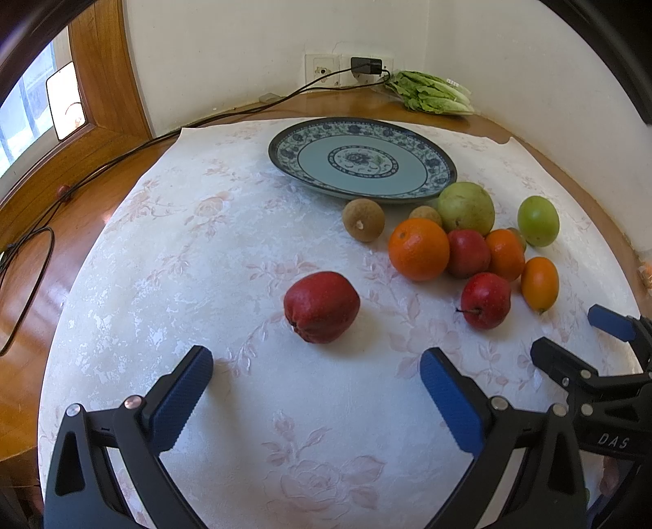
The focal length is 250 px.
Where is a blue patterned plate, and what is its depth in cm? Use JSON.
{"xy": [340, 156], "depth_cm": 21.8}
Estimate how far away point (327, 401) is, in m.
0.102
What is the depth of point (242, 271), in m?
0.145
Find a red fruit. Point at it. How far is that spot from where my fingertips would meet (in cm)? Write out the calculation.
Where the fingertips would meet: at (314, 344), depth ≈ 13.1 cm
Red fruit: at (322, 304), depth ≈ 9.7 cm
Ahead = object depth - fingertip depth = 9.7 - 13.1 = -3.4 cm
Right of the fingertips ≈ 0.3 cm
Down from the fingertips ≈ -2.5 cm
Distance = sqrt(ahead^2 + right^2 + down^2) = sqrt((-3.4)^2 + 0.3^2 + (-2.5)^2) = 4.2 cm
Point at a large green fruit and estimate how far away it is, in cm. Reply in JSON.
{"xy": [465, 206], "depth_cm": 13.1}
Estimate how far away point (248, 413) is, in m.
0.098
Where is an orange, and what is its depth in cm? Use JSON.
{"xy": [419, 250], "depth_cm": 12.0}
